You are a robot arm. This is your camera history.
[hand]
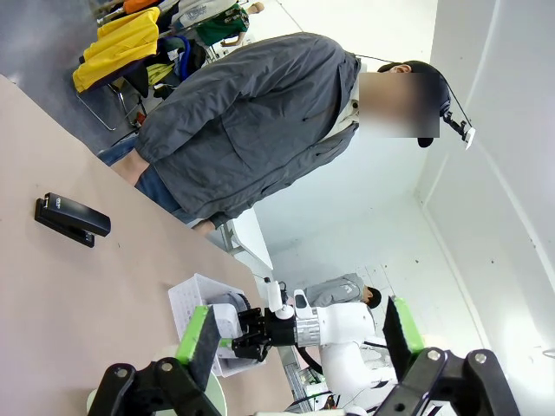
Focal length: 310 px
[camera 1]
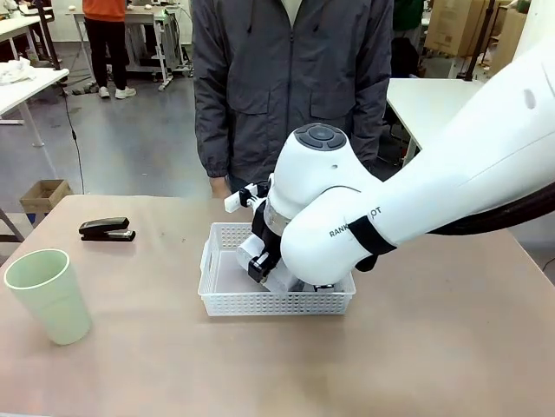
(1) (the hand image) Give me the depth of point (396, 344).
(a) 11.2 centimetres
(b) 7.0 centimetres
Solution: (a) 11.2 centimetres
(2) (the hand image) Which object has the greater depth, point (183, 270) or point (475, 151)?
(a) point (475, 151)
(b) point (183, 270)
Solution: (a) point (475, 151)
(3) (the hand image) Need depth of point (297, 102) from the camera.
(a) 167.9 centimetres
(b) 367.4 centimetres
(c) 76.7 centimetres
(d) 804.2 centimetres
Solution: (c) 76.7 centimetres
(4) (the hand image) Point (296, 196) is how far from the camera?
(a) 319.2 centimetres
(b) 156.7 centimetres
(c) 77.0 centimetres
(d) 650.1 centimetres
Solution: (a) 319.2 centimetres
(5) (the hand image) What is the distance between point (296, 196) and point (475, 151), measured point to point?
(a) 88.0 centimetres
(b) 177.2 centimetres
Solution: (b) 177.2 centimetres
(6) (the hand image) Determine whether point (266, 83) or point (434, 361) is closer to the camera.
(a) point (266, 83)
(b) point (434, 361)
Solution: (b) point (434, 361)
